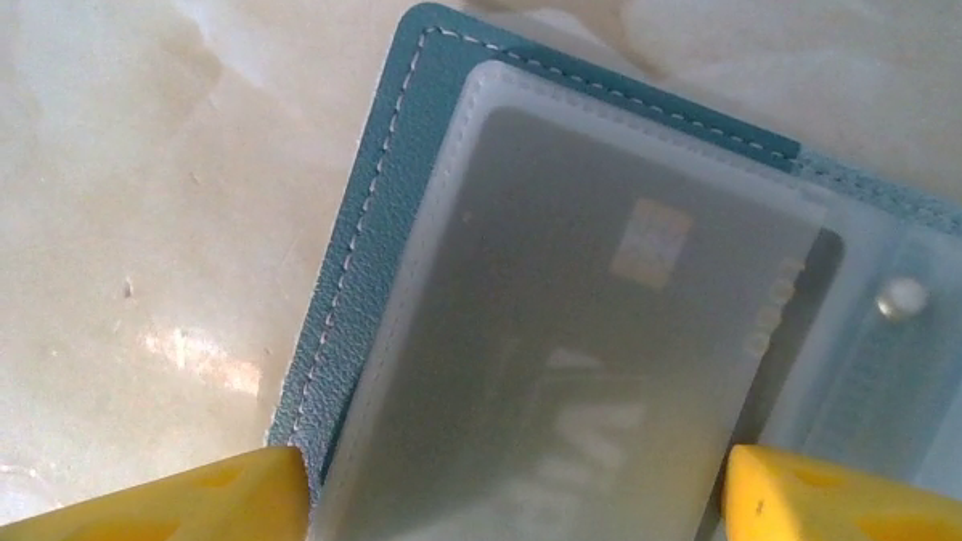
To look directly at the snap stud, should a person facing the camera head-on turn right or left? left
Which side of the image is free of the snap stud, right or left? left
